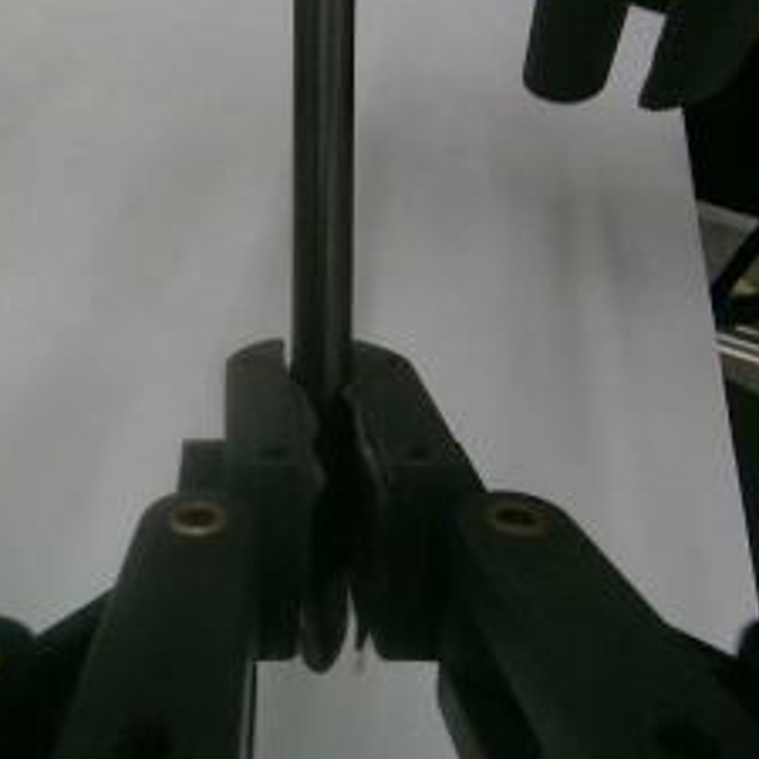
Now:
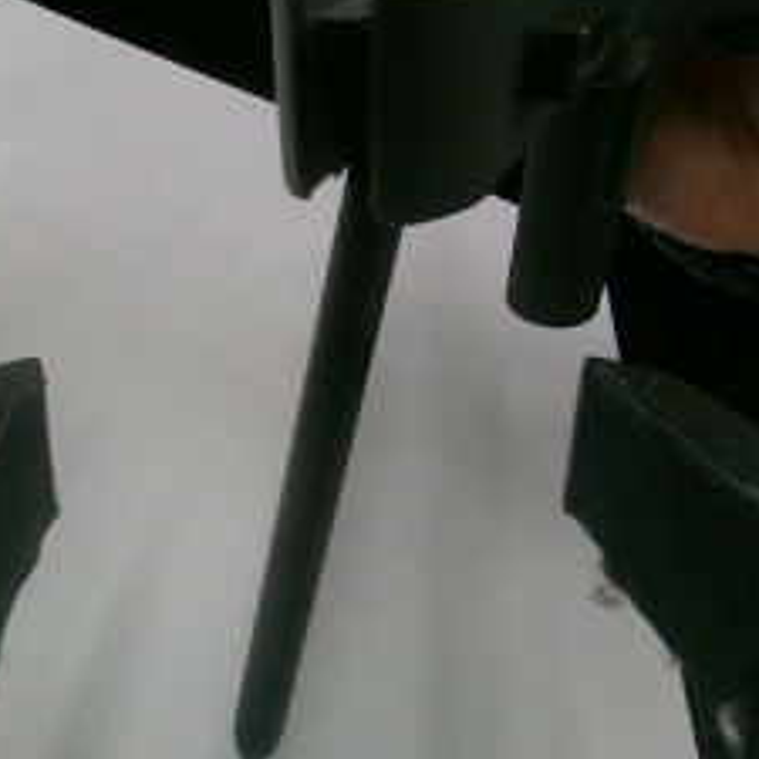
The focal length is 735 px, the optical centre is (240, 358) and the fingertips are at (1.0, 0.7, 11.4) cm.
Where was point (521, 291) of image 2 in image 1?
[536, 66]
